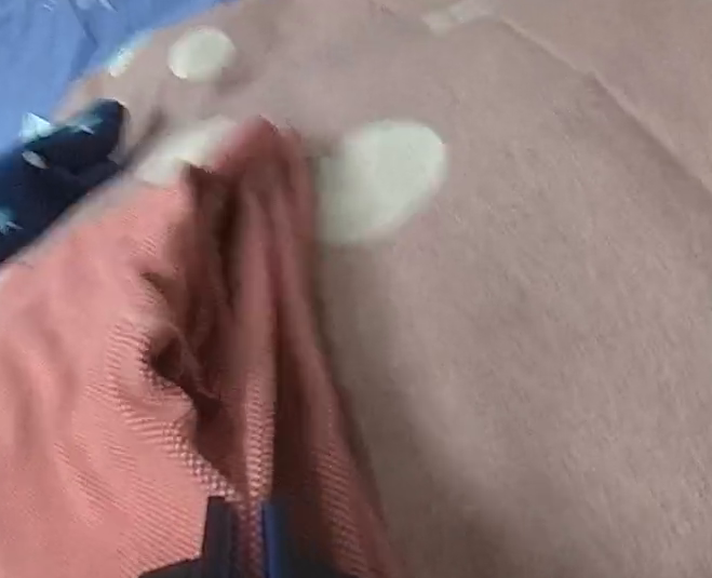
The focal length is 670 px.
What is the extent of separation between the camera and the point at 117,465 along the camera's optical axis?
0.515ft

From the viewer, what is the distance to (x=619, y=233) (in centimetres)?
17.9

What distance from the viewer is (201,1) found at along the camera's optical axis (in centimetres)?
98.2

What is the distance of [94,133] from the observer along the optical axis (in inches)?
21.73

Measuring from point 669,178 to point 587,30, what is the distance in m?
0.116

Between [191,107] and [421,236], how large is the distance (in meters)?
0.478

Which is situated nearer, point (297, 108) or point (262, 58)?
point (297, 108)

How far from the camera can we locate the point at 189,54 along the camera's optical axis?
658mm

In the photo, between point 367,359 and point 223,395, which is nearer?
point 223,395

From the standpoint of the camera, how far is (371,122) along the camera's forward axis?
0.977 feet

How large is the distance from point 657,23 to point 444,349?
0.170 meters

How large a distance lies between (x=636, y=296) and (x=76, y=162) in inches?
18.25

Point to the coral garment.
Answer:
(49, 438)

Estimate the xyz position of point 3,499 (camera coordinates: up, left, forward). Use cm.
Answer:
(-6.9, 11.5, 18.9)

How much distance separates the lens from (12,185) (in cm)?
45.7

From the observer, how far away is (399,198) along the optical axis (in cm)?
24.6

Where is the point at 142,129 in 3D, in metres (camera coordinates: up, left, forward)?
(0.173, 0.221, 0.665)

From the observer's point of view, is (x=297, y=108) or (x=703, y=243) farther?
(x=297, y=108)
